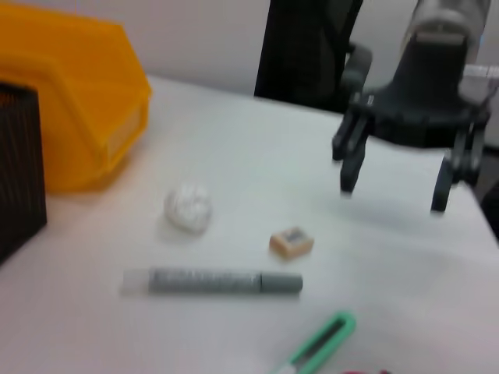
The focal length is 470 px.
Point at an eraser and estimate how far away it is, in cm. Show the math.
Pixel: (290, 243)
Edges: (272, 250), (310, 237)
Size in the image = √((310 − 272)² + (250 − 237)²) = 40 px
Real size ≈ 3.4 cm
Depth = focal length × real size ÷ size in the image = 470 × 3.4 ÷ 40 = 40.0 cm
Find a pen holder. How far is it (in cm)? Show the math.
Pixel: (23, 212)
Edges: (23, 87), (23, 243)
Size in the image = 243 − 87 = 156 px
Real size ≈ 11.3 cm
Depth = focal length × real size ÷ size in the image = 470 × 11.3 ÷ 156 = 34.0 cm
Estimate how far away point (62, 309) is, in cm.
30.7
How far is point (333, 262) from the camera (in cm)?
39.5
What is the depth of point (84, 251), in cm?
35.7
